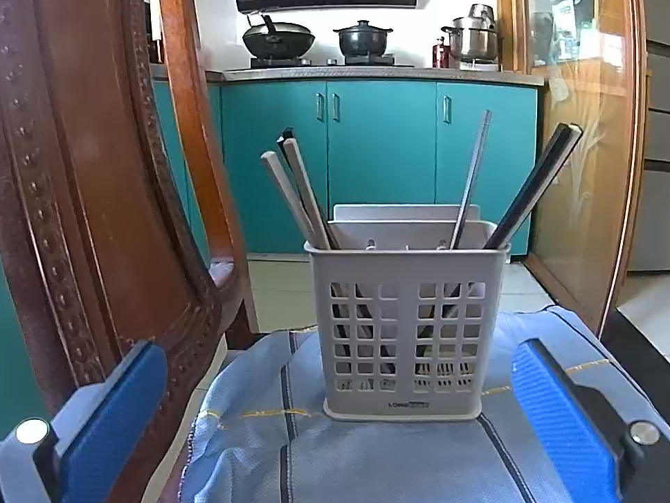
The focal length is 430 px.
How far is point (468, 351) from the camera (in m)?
0.32
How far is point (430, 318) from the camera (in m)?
0.31
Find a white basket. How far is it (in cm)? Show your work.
Pixel: (403, 319)
Edge pixels: (318, 320), (495, 320)
Apparent span = 495 - 318 = 177 px
True span ≈ 13.6 cm
Distance from the camera = focal length * true span / apparent span = 430 * 13.6 / 177 = 33.0 cm
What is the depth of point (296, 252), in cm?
176.3
